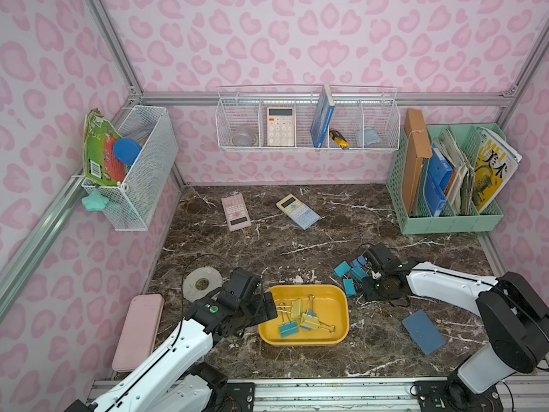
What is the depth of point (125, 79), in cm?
89.1
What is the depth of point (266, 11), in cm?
80.9
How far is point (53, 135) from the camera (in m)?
0.67
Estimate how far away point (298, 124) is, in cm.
102.9
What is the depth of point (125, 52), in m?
0.86
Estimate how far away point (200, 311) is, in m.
0.56
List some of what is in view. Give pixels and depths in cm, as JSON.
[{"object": "yellow-green binder clip", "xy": [295, 309], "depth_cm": 88.4}, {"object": "yellow magazine", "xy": [497, 163], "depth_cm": 99.1}, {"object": "green snack package", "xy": [101, 166], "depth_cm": 71.1}, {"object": "white orange calculator", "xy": [280, 120], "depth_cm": 95.5}, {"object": "mint star toy", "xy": [94, 201], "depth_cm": 63.5}, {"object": "white wire side basket", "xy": [132, 205], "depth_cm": 74.4}]
